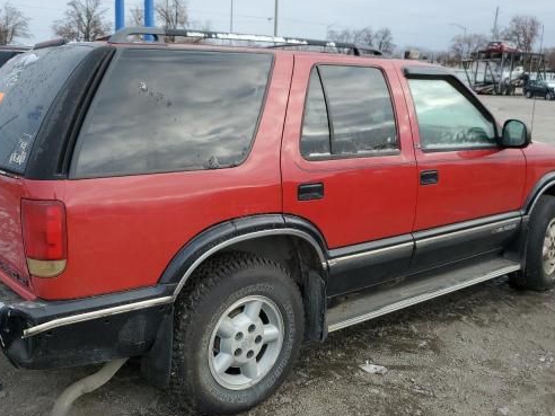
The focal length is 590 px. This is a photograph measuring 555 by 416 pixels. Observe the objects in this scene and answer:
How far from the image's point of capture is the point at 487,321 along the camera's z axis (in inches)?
171

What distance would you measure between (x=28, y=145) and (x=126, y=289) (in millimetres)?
741

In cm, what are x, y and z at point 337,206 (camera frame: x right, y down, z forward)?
(33, -1, 324)

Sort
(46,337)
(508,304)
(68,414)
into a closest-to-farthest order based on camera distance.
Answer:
(46,337)
(68,414)
(508,304)

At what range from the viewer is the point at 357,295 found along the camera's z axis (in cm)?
372

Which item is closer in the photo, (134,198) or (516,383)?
(134,198)

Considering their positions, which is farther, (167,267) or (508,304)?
(508,304)

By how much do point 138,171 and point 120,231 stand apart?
0.27 metres

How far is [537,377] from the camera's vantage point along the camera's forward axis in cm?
355

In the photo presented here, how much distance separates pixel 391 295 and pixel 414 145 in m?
0.94

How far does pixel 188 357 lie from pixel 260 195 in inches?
33.0

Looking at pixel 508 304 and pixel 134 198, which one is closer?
pixel 134 198

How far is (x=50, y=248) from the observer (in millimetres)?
2334

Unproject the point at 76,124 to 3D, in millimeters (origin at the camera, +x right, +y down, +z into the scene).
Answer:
(-844, -350, 2448)

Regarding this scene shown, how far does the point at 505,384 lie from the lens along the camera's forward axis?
11.3 feet

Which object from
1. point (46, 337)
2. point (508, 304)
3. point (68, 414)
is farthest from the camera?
point (508, 304)

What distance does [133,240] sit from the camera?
249 centimetres

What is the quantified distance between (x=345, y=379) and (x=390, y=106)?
5.41 ft

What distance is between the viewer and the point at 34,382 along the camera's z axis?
3245 mm

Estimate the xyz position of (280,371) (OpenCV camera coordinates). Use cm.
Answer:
(1, 86, 313)

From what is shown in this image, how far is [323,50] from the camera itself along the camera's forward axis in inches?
150

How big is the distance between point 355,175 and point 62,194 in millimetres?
1623

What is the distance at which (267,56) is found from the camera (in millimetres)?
3114
